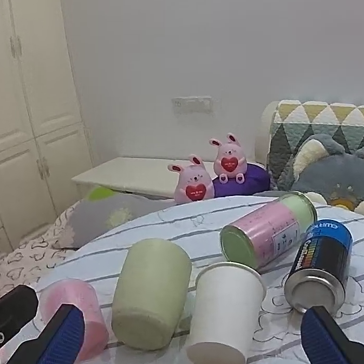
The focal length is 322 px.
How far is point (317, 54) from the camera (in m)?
1.029
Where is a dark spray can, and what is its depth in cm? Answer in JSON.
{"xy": [321, 267], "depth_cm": 28.9}
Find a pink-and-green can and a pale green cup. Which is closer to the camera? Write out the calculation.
Pink-and-green can: pixel (269, 231), depth ≈ 38.0 cm
Pale green cup: pixel (149, 293), depth ≈ 29.5 cm
Comparison: 29.5 < 38.0
Closer to the camera: pale green cup
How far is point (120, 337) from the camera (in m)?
0.296
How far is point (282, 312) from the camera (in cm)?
32.4
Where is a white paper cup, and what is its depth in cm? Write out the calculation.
Location: (225, 314)
Endpoints: (193, 312), (257, 322)
Size in pixels = √((257 - 193)² + (322 - 312)²) = 65 px
Physical size ≈ 5.8 cm
Depth = focal length · physical size / size in pixels = 322 · 5.8 / 65 = 28.7 cm
